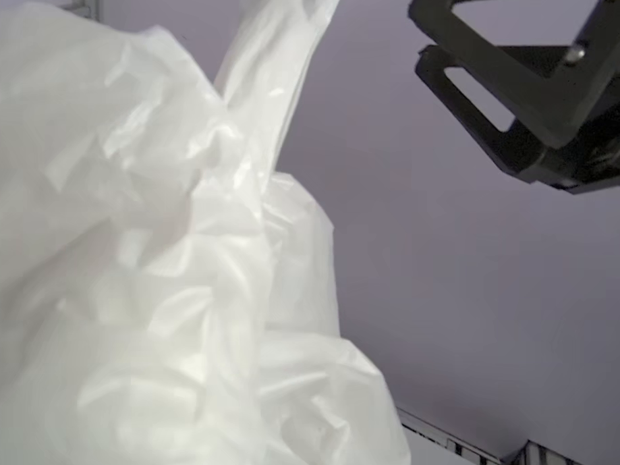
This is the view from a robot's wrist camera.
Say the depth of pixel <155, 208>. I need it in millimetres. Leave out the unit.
68
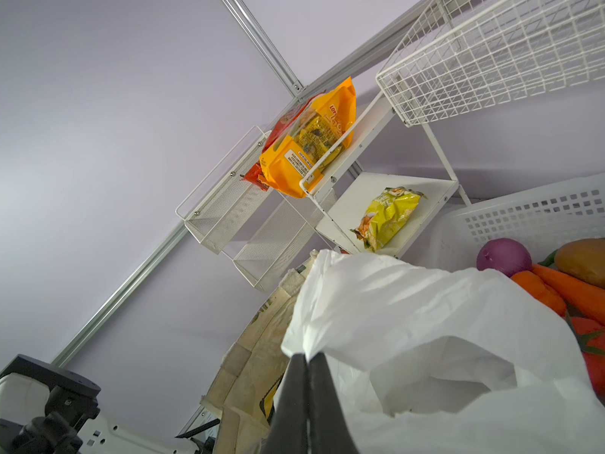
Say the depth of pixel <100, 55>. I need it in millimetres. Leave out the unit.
583
